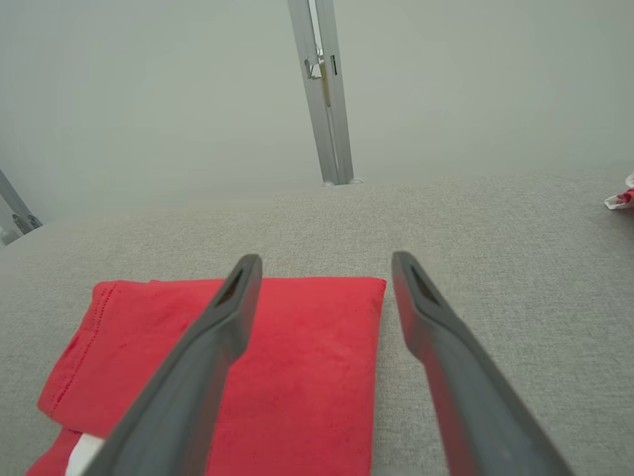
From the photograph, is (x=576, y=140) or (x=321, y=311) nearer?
(x=321, y=311)

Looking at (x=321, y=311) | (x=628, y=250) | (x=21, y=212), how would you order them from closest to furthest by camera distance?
(x=321, y=311), (x=628, y=250), (x=21, y=212)

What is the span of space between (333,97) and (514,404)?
0.695 meters

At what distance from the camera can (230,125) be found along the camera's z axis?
2.454ft

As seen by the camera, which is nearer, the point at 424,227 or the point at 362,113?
the point at 424,227

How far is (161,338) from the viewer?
0.220 metres

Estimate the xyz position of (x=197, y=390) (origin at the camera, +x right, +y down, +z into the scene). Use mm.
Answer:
(-23, 30, 64)

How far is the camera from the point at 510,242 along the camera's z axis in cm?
28.9

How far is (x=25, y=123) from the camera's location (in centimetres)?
83.8

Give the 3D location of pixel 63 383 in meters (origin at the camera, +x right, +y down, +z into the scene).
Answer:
(-0.169, 0.097, 0.211)

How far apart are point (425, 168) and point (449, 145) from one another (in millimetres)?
68

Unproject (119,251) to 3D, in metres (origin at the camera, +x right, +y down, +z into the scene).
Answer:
(-0.246, 0.017, 0.403)

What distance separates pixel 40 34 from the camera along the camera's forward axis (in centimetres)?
69.7

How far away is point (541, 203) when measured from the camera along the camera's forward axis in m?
0.336

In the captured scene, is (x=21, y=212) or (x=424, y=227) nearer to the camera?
(x=424, y=227)

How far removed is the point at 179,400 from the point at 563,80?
2.544ft

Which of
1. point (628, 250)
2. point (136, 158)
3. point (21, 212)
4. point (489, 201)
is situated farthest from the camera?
point (21, 212)

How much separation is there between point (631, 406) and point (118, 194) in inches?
42.44

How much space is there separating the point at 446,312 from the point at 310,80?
0.677 metres

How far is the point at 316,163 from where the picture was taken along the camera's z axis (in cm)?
76.5

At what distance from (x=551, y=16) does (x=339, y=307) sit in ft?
2.133

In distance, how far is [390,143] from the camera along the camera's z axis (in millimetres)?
709

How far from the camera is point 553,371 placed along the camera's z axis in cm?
19.3
